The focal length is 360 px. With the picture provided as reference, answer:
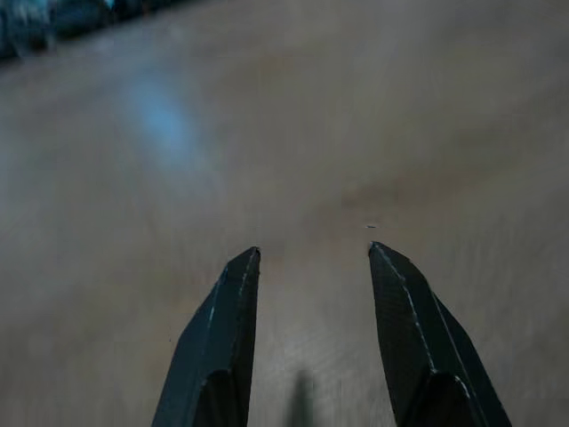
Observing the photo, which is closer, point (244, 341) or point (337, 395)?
point (244, 341)

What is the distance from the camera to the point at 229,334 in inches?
2.80

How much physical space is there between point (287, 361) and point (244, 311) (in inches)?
3.24

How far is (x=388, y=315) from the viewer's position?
8.6 centimetres

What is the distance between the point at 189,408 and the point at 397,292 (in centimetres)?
4.9

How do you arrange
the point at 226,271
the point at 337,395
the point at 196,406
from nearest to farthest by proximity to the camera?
the point at 196,406 → the point at 226,271 → the point at 337,395

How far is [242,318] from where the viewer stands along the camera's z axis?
7.6cm

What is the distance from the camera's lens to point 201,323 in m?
0.074

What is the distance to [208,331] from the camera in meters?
0.071

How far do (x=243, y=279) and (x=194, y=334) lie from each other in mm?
18

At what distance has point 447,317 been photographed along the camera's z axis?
7.5cm

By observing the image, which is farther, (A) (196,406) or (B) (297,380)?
(B) (297,380)

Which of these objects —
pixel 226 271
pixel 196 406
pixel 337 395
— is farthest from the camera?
pixel 337 395

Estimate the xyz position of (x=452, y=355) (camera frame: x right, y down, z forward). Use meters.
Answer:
(0.029, 0.026, 0.067)

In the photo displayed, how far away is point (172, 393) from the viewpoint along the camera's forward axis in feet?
0.206

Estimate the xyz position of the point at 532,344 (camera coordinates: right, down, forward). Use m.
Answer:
(0.093, 0.051, 0.142)

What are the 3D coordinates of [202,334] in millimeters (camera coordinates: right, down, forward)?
(-17, 24, 72)

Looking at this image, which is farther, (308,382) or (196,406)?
(308,382)

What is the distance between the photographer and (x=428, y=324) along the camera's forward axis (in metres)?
0.072

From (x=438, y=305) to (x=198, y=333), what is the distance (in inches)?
1.94

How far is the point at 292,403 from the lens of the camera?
0.457 feet
